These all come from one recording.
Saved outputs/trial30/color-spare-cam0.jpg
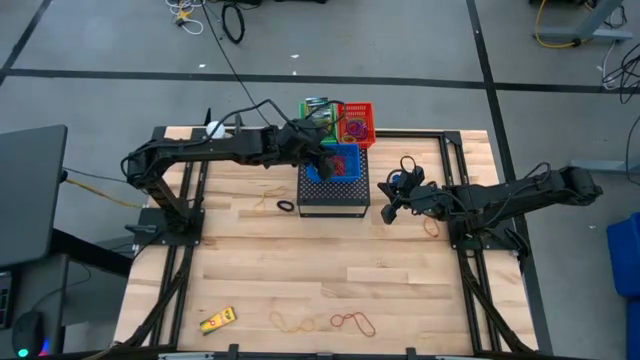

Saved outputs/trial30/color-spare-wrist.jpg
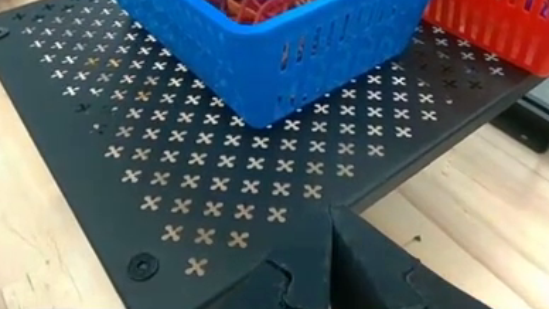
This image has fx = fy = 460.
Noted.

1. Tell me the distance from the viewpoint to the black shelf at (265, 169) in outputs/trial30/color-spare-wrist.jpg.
That's 6.8 inches.
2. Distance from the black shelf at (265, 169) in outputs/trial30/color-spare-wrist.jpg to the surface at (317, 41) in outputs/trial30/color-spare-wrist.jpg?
The distance is about 2.0 inches.
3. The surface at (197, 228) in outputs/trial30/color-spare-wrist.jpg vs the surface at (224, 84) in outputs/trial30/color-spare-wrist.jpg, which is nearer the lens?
That's the surface at (197, 228) in outputs/trial30/color-spare-wrist.jpg.
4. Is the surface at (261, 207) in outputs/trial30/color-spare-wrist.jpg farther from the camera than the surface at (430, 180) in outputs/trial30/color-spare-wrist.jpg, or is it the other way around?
The surface at (430, 180) in outputs/trial30/color-spare-wrist.jpg lies farther out.
